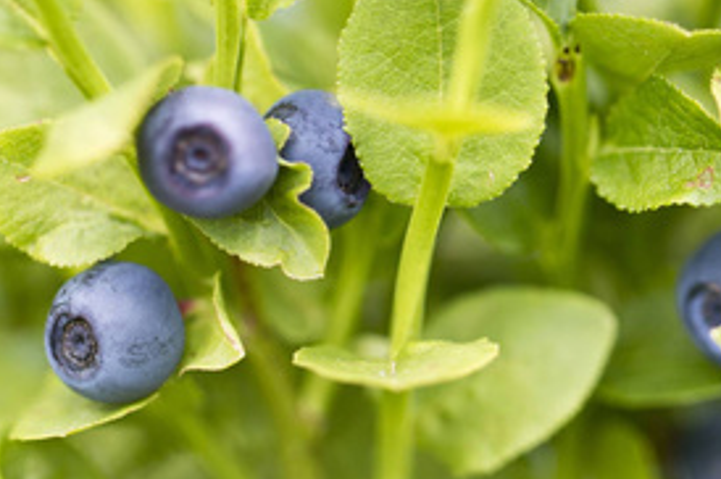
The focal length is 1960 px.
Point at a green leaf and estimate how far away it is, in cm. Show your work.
Position in the image: (419, 82)
Edge pixels: (353, 11), (519, 172)
Apparent size = √((519 - 353)² + (172 - 11)²) = 231 px
Real size ≈ 1.2 cm
Depth = focal length × real size / apparent size = 1960 × 1.2 / 231 = 10.2 cm
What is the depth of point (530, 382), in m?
0.12
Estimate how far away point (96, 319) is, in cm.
9.9
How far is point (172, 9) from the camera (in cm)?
12.7
